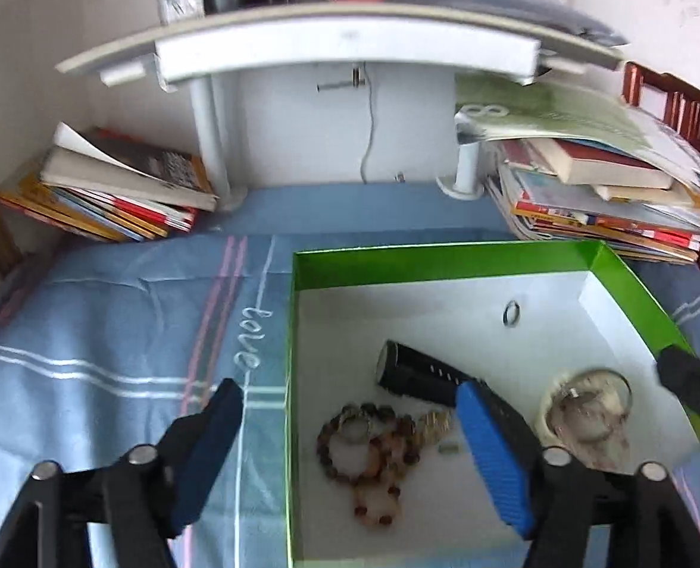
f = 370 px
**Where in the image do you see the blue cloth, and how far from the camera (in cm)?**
column 111, row 327, 30 cm

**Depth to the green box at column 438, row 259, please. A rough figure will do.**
Roughly 27 cm.

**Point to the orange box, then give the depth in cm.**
Not in view.

